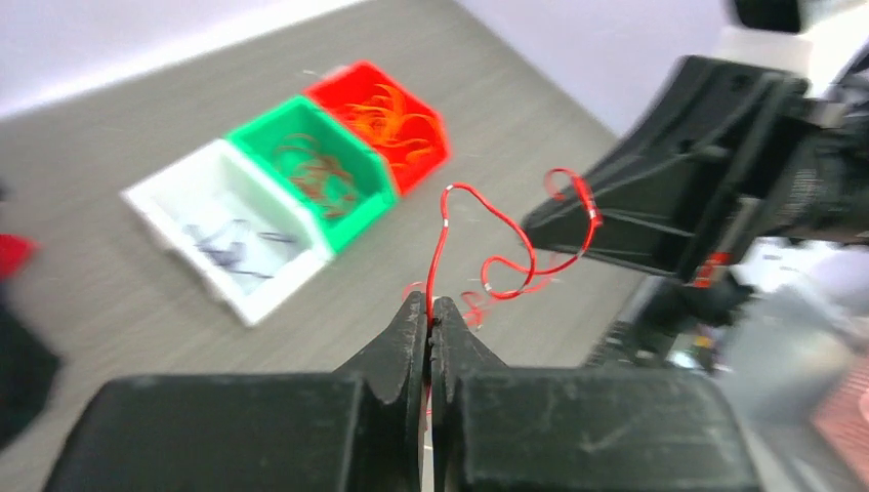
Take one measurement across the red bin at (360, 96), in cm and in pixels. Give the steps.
Real size ≈ 18.6 cm
Opposite edges: (340, 71), (433, 169)
Size in pixels = √((433 - 340)² + (169 - 71)²) = 135 px
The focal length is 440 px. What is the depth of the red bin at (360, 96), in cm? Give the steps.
Distance = focal length × real size / size in pixels = 440 × 18.6 / 135 = 60.6 cm
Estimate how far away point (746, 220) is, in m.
0.202
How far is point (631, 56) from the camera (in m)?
0.758
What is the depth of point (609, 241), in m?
0.218
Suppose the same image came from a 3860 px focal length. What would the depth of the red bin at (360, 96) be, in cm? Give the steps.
Distance = focal length × real size / size in pixels = 3860 × 18.6 / 135 = 531.8 cm
